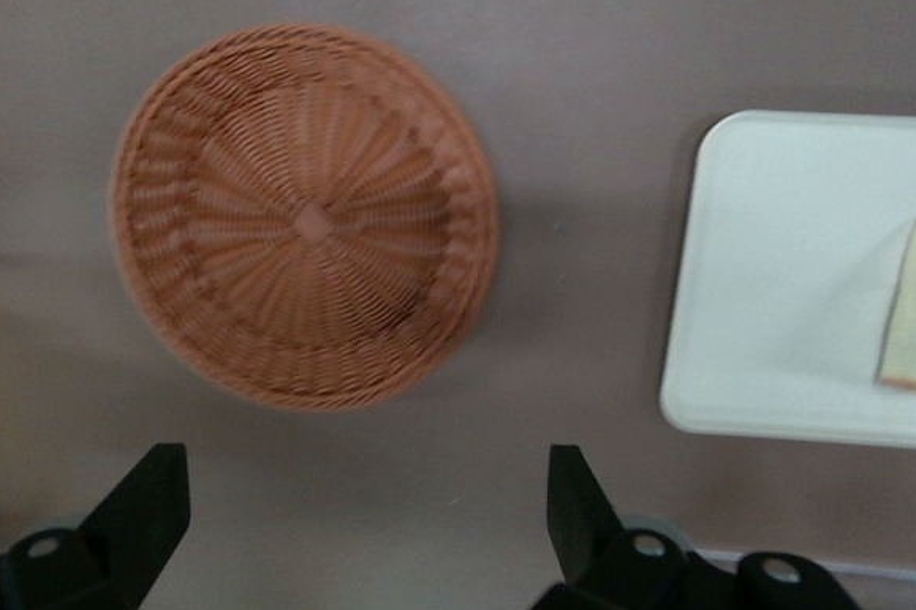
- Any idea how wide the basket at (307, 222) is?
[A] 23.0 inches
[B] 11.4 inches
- [B] 11.4 inches
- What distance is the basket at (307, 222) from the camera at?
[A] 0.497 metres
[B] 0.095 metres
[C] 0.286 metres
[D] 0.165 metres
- [A] 0.497 metres
